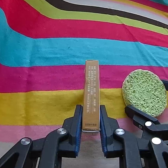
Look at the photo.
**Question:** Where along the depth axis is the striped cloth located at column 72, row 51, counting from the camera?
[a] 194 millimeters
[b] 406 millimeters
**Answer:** [a]

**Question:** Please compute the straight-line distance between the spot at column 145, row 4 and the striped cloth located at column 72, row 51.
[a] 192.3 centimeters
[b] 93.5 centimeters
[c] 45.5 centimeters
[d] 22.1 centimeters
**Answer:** [c]

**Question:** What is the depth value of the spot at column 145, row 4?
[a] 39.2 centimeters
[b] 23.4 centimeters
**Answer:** [a]

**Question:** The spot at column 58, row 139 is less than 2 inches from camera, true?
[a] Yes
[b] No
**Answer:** [b]

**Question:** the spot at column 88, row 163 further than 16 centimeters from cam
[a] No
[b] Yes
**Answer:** [a]

